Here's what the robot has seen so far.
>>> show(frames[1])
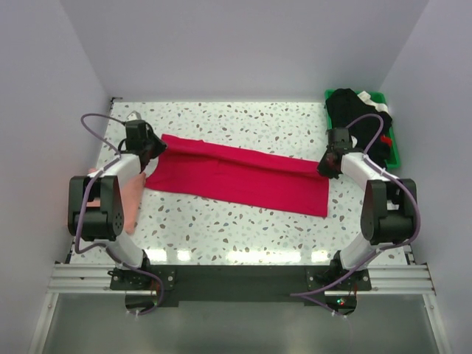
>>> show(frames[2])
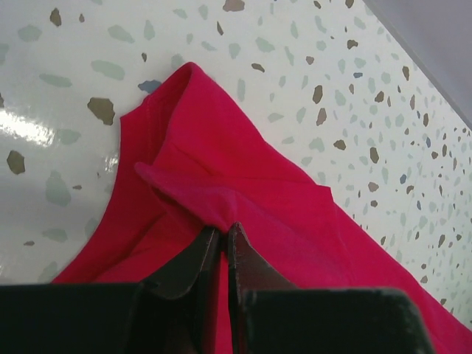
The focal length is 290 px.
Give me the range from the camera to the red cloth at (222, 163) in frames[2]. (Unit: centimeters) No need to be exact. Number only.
23
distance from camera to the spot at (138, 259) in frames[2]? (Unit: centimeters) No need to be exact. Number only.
20
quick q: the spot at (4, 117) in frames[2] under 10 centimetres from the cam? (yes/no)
no
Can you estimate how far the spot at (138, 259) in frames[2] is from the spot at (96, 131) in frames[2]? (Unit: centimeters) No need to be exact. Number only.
9
